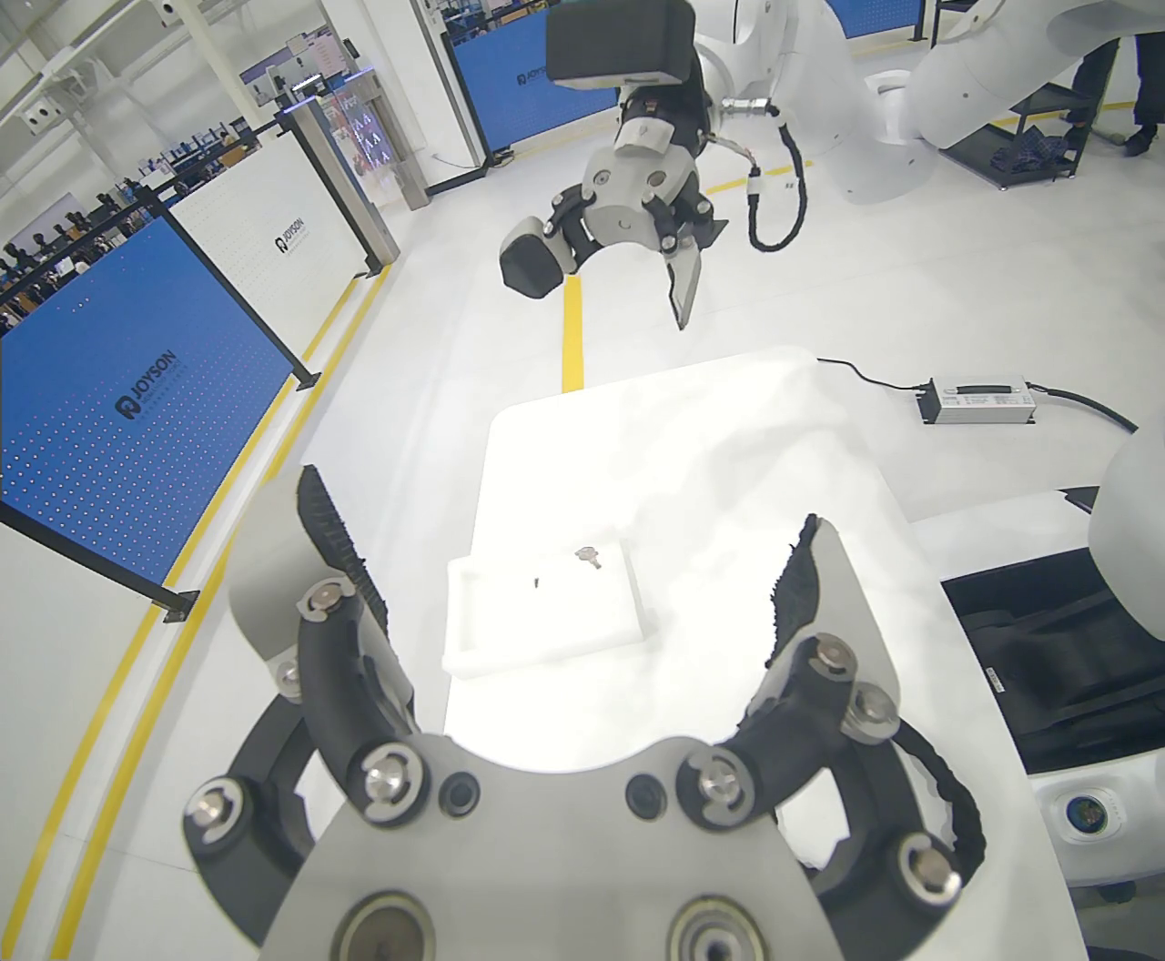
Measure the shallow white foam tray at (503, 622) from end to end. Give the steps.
Real span ≈ 25.2 cm
Endpoints: (447, 621), (631, 586)
Apparent span = sqrt((631 - 447)^2 + (621 - 586)^2) = 187 px
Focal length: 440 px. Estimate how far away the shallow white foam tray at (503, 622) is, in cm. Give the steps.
Distance = focal length * real span / apparent span = 440 * 25.2 / 187 = 59.3 cm
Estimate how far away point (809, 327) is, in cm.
169.3
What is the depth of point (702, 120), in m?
0.274
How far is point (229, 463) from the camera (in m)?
2.151
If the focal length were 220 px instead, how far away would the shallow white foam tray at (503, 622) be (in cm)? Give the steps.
Distance = focal length * real span / apparent span = 220 * 25.2 / 187 = 29.6 cm
